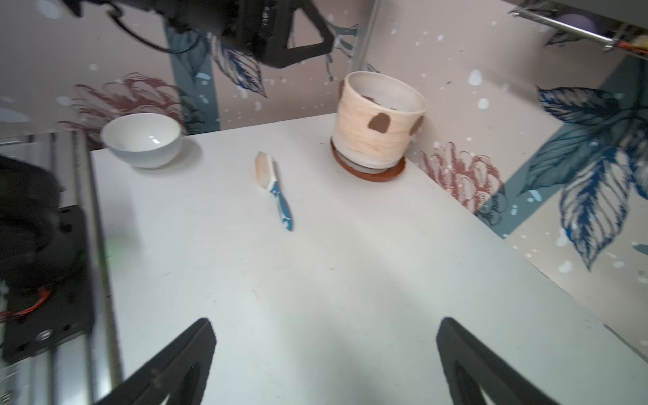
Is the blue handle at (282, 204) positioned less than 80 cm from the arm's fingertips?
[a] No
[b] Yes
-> [b] Yes
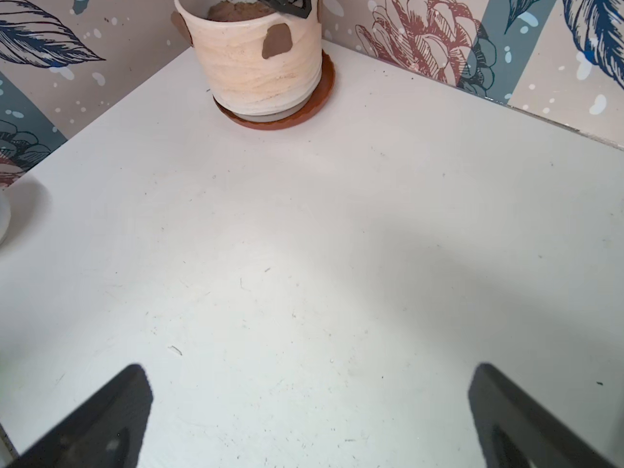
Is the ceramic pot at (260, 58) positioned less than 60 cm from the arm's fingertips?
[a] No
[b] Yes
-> [b] Yes
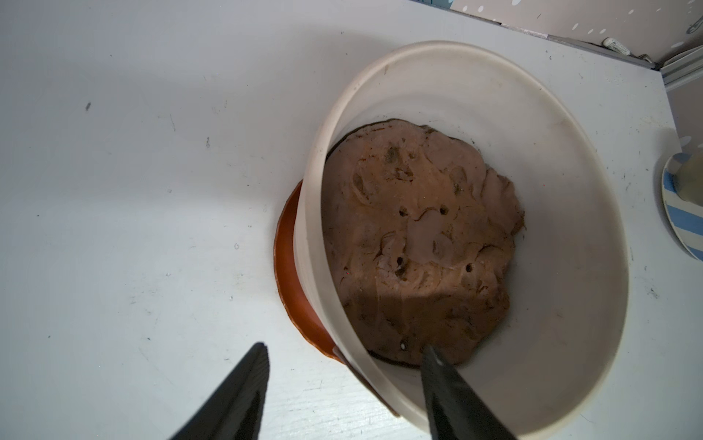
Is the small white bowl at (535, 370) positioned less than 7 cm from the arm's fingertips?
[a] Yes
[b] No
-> [b] No
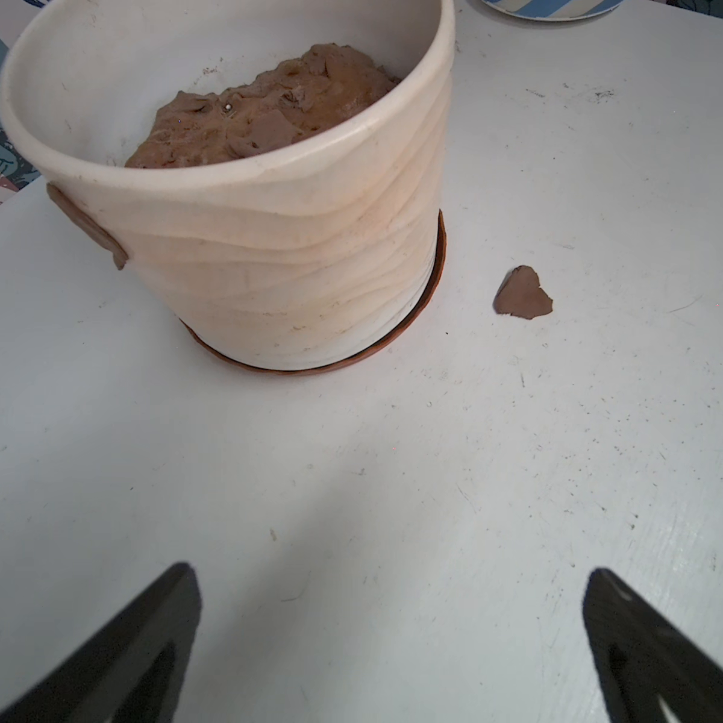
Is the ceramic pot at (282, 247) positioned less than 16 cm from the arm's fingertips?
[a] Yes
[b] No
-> [a] Yes
